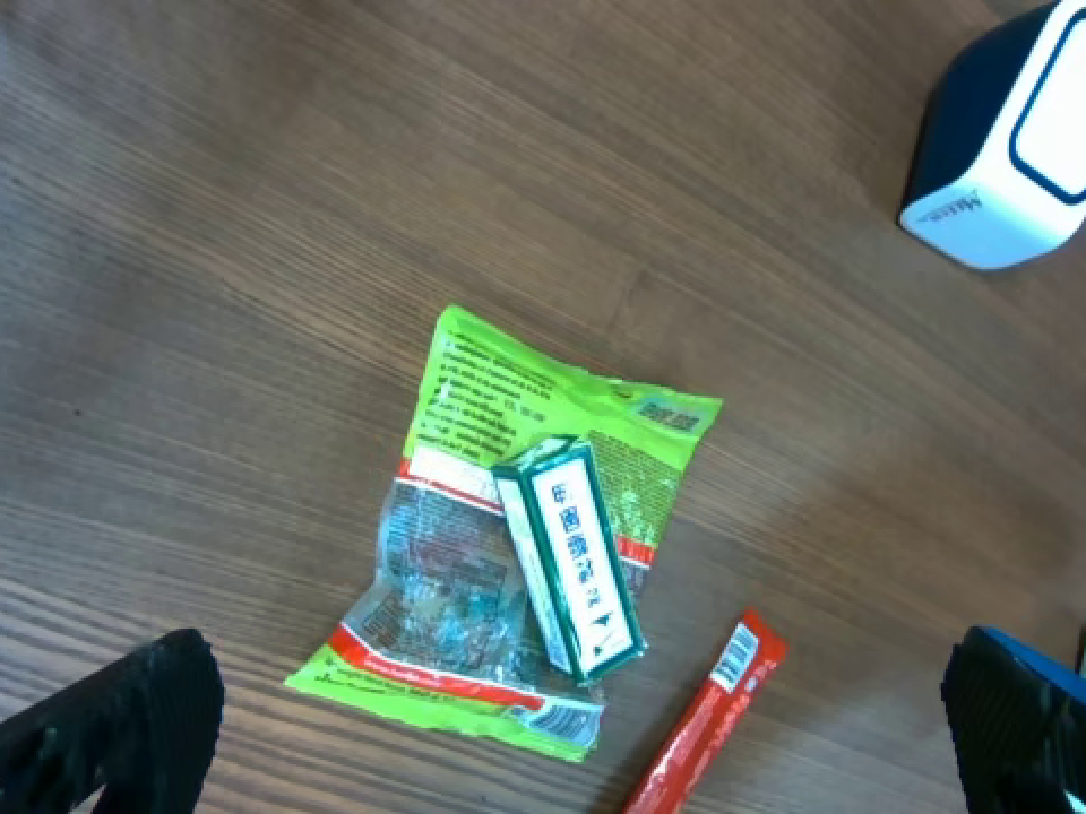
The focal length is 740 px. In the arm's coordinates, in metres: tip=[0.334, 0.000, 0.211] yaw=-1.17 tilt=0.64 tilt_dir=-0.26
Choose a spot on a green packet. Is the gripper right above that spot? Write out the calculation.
Green packet: at (433, 656)
Going straight down, the gripper lands at: (354, 505)
Gap right in the image: about 0.025 m
Gap up in the image: about -0.055 m
Image right, in the arm's axes = (cos(yaw), sin(yaw)) = (cos(-1.17), sin(-1.17)) = (0.390, -0.921)
Image up, in the arm's axes = (-sin(yaw), cos(yaw)) = (0.921, 0.390)
Move = gap right * image right + gap up * image up = 0.025 * (0.390, -0.921) + (-0.055) * (0.921, 0.390) = (-0.041, -0.044) m
New position = tip + move = (0.334, 0.000) + (-0.041, -0.044) = (0.293, -0.044) m
Length of the move = sqrt((-0.041)^2 + (-0.044)^2) = 0.060 m
Lined up (within 0.02 m)? 0.060 >= 0.02, so no
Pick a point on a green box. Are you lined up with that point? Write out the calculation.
Green box: at (548, 485)
Going straight down, the gripper lands at: (354, 505)
Gap right in the image: about 0.066 m
Gap up in the image: about 0.011 m
Image right, in the arm's axes = (cos(yaw), sin(yaw)) = (cos(-1.17), sin(-1.17)) = (0.390, -0.921)
Image up, in the arm's axes = (-sin(yaw), cos(yaw)) = (0.921, 0.390)
Move = gap right * image right + gap up * image up = 0.066 * (0.390, -0.921) + 0.011 * (0.921, 0.390) = (0.036, -0.056) m
New position = tip + move = (0.334, 0.000) + (0.036, -0.056) = (0.370, -0.056) m
Length of the move = sqrt(0.036^2 + (-0.056)^2) = 0.067 m
Lined up (within 0.02 m)? 0.067 >= 0.02, so no
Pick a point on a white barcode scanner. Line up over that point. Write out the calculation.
White barcode scanner: at (1046, 89)
Going straight down, the gripper lands at: (354, 505)
Gap right in the image: about 0.325 m
Gap up in the image: about 0.209 m
Image right, in the arm's axes = (cos(yaw), sin(yaw)) = (cos(-1.17), sin(-1.17)) = (0.390, -0.921)
Image up, in the arm's axes = (-sin(yaw), cos(yaw)) = (0.921, 0.390)
Move = gap right * image right + gap up * image up = 0.325 * (0.390, -0.921) + 0.209 * (0.921, 0.390) = (0.319, -0.218) m
New position = tip + move = (0.334, 0.000) + (0.319, -0.218) = (0.653, -0.218) m
Length of the move = sqrt(0.319^2 + (-0.218)^2) = 0.386 m
Already lined up (within 0.02 m)? 0.386 >= 0.02, so no
